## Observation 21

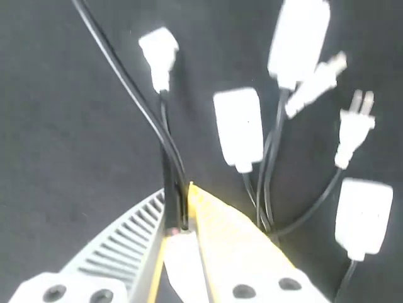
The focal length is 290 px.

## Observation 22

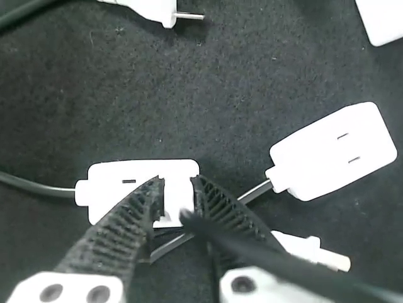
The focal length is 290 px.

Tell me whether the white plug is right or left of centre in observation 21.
right
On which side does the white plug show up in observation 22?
right
